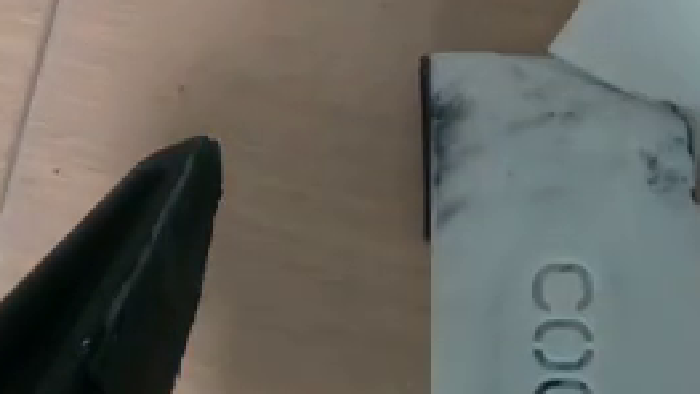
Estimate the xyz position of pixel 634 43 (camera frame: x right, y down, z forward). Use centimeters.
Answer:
(4.8, -2.6, 14.1)

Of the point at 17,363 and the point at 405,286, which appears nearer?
the point at 17,363

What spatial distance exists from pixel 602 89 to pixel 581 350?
0.044 meters

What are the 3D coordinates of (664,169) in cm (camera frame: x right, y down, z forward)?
(5.2, -0.5, 13.8)

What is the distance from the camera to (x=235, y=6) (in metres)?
0.169

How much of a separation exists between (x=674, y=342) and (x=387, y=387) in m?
0.050

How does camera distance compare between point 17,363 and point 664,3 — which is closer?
point 17,363

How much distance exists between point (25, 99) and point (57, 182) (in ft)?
0.056

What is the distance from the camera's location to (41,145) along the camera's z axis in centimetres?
16.8

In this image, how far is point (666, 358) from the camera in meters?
0.134

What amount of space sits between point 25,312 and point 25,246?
0.075m

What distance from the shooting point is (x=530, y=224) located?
0.460 feet

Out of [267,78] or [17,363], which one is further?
[267,78]

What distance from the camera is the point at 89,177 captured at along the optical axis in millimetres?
166

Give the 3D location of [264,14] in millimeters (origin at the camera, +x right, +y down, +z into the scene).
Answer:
(-15, -35, 168)

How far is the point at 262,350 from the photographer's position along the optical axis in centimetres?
15.7

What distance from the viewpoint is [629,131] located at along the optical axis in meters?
0.140

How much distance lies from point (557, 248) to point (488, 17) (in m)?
0.049

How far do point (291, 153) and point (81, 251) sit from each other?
0.213 feet

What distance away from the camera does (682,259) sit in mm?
136

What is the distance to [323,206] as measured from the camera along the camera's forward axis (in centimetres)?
16.0
